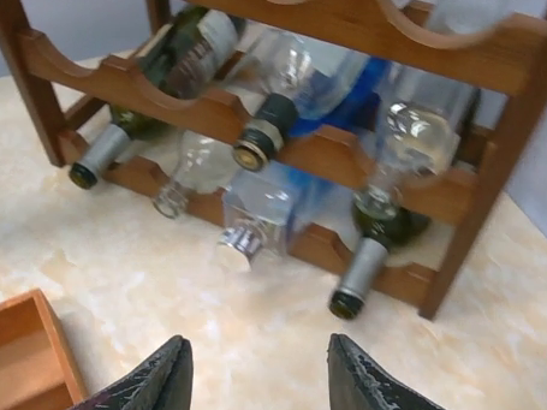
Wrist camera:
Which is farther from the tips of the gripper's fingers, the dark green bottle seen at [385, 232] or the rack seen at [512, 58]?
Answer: dark green bottle
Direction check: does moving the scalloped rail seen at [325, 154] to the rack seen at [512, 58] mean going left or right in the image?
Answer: right
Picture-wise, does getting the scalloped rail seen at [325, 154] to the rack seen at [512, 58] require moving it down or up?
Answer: up
